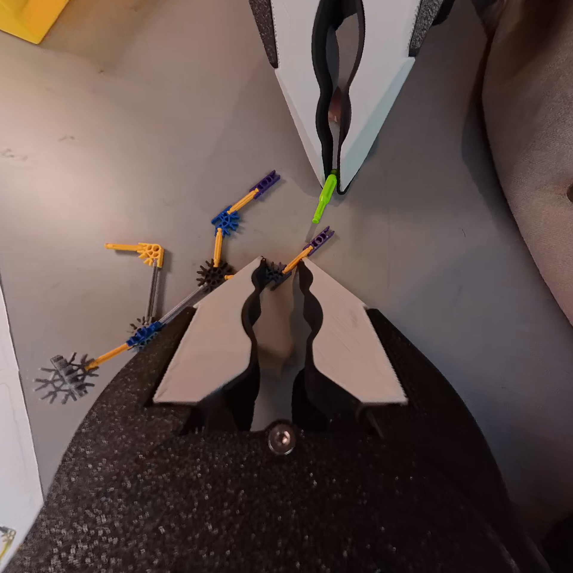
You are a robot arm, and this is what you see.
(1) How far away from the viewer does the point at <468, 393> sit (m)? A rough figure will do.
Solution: 0.15 metres
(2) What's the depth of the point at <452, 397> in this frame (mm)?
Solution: 64 millimetres
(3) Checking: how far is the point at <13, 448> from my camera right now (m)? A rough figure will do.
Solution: 0.14 metres
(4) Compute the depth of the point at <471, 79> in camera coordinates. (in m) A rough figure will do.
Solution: 0.18 metres
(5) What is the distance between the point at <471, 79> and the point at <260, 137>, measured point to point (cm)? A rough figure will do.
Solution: 16 centimetres
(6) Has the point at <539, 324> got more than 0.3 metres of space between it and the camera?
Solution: nope
